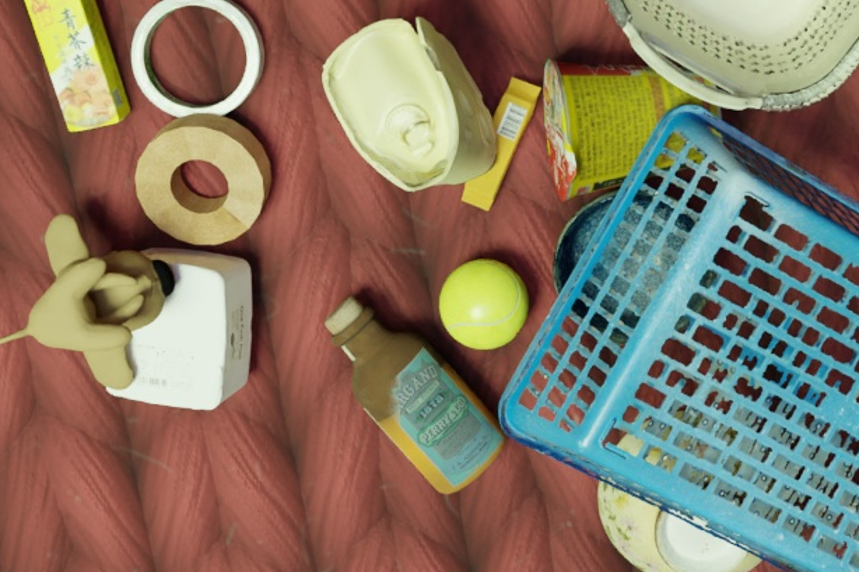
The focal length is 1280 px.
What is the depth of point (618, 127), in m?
0.852
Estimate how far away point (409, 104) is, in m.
0.843
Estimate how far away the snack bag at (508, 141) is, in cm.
93.9
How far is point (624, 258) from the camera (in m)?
0.898
